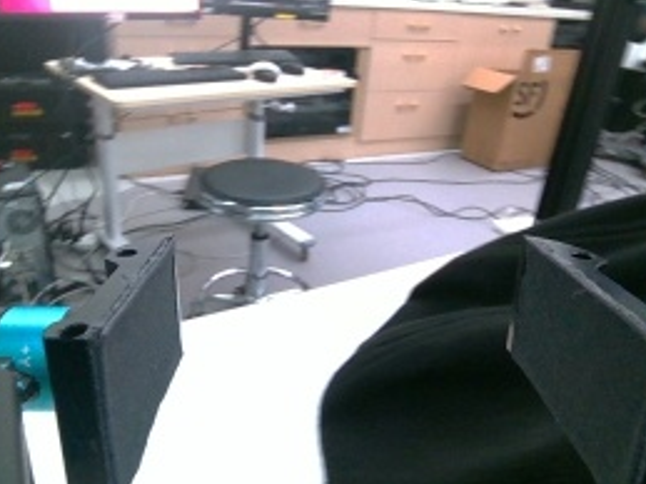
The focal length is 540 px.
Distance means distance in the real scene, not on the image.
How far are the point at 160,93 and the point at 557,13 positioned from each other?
2.899 m

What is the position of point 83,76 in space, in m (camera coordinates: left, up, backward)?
(0.677, 0.468, -1.492)

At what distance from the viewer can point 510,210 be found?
262.3cm

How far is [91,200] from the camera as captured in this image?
207.9cm

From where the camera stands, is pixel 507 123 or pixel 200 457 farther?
pixel 507 123

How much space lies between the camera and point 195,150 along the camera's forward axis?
1.985 m

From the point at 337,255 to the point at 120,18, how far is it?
3.496ft

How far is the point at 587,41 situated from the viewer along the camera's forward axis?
1.365m

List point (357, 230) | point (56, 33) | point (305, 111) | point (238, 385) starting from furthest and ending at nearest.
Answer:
point (305, 111)
point (56, 33)
point (357, 230)
point (238, 385)

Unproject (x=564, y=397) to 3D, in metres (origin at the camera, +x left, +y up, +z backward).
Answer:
(-0.040, -0.026, -0.090)

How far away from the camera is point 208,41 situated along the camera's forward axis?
2281 millimetres

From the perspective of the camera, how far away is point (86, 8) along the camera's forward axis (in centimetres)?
149.0

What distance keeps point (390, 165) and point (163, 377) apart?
3028mm

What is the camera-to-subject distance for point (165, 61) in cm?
181.3

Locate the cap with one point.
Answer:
[440,422]

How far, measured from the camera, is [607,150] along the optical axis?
3.518 m

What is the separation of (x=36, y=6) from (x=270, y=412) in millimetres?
1472

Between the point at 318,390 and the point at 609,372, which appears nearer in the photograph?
the point at 609,372
